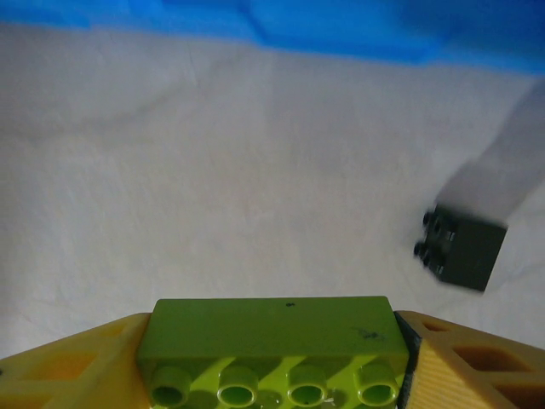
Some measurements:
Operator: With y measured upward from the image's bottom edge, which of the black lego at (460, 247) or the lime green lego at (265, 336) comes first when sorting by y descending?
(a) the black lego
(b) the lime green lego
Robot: (a)
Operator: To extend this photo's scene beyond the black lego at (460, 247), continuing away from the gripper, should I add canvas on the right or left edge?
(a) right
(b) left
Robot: (a)
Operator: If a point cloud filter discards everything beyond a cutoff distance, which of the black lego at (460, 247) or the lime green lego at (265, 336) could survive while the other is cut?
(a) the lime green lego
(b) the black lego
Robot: (a)
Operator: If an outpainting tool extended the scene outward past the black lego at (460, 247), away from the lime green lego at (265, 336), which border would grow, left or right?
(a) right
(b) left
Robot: (a)
